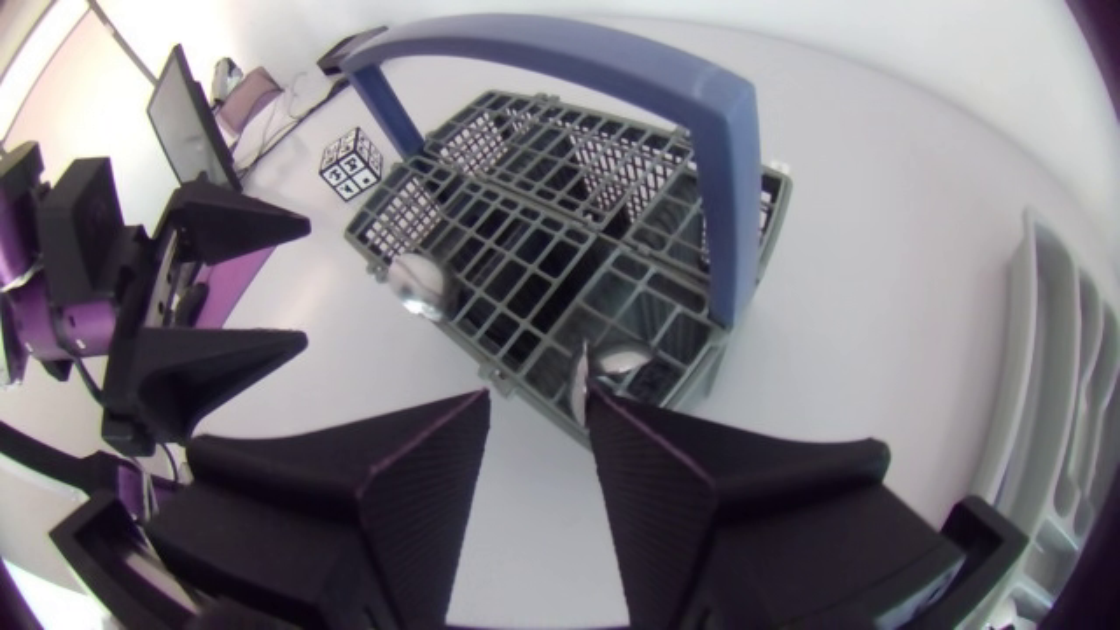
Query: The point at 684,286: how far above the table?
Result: 11.9 centimetres.
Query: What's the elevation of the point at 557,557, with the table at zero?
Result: 0.0 centimetres.
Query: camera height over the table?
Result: 25.7 centimetres.
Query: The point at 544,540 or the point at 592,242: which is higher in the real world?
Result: The point at 592,242.
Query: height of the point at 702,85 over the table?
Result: 20.8 centimetres.
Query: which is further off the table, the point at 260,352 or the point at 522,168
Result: The point at 260,352.
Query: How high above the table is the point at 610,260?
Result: 12.4 centimetres.
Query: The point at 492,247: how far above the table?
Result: 12.2 centimetres.
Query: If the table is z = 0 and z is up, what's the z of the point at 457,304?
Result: 12.2 centimetres.
